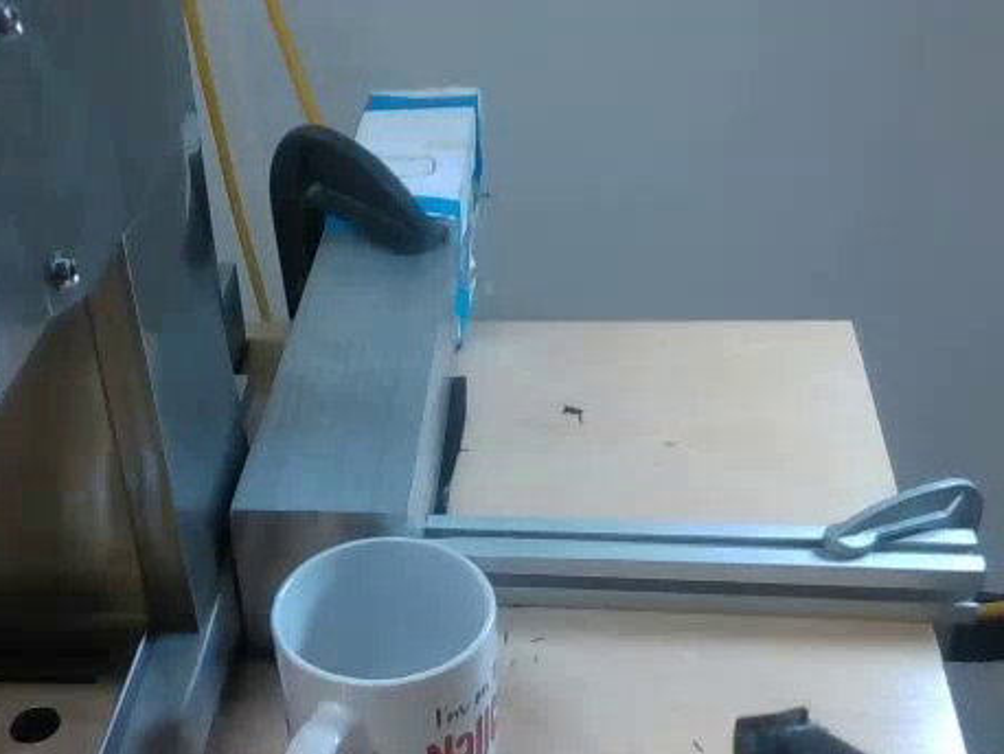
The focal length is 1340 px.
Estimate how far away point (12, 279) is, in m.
0.370
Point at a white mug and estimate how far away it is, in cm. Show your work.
Position in the image: (386, 619)
Edges: (289, 718), (497, 716)
Apparent size = √((497 − 289)² + (718 − 716)²) = 208 px
Physical size ≈ 7.7 cm
Depth = focal length × physical size ÷ apparent size = 1340 × 7.7 ÷ 208 = 49.6 cm
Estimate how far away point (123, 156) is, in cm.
44.6
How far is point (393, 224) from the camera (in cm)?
73.8
